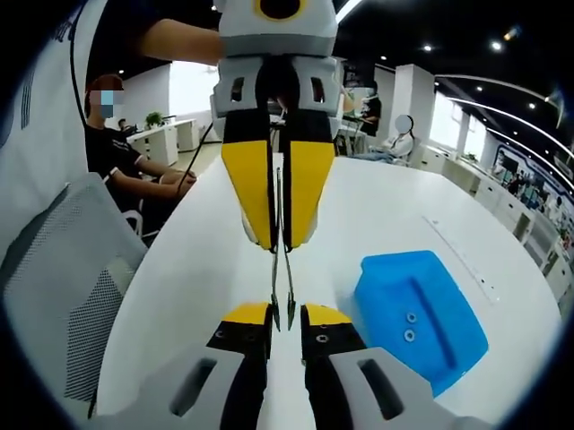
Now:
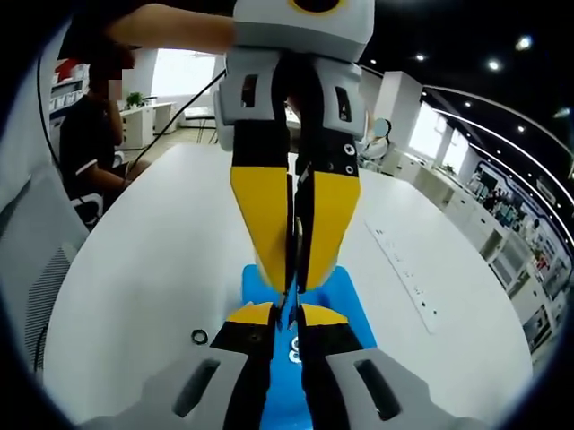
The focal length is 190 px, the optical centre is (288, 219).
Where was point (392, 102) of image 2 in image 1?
[408, 96]
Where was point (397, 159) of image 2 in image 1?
[422, 154]
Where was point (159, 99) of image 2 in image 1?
[178, 117]
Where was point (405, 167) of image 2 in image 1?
[431, 161]
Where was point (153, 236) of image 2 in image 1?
[234, 243]
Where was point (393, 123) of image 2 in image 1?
[414, 118]
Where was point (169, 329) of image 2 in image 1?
[284, 337]
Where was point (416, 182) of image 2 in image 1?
[445, 174]
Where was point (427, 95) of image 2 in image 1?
[439, 84]
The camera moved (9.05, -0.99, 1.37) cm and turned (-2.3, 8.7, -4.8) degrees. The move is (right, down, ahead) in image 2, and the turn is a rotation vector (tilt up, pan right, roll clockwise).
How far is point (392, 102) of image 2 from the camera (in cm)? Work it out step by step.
In image 1: (408, 96)
Lens distortion: too large to triangulate
Depth by eye ≈ 295.4 cm
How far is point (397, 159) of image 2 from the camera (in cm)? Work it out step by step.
In image 1: (422, 154)
Lens distortion: too large to triangulate
Depth by eye ≈ 327.9 cm
